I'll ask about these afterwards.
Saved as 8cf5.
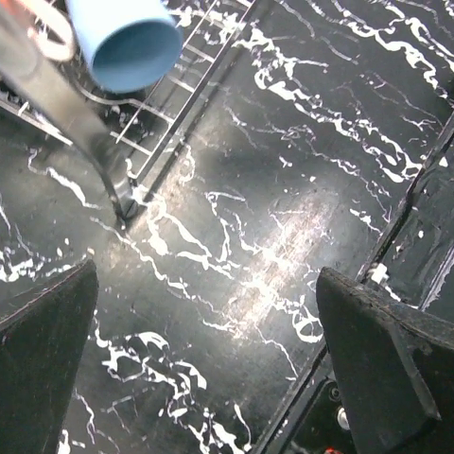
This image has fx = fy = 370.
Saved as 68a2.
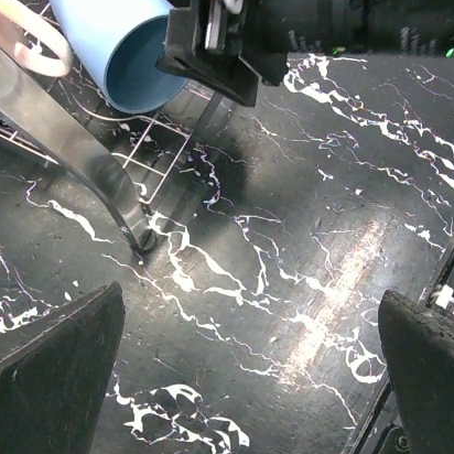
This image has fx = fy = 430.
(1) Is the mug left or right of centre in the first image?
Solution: Left
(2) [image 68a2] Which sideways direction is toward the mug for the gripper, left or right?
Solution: Left
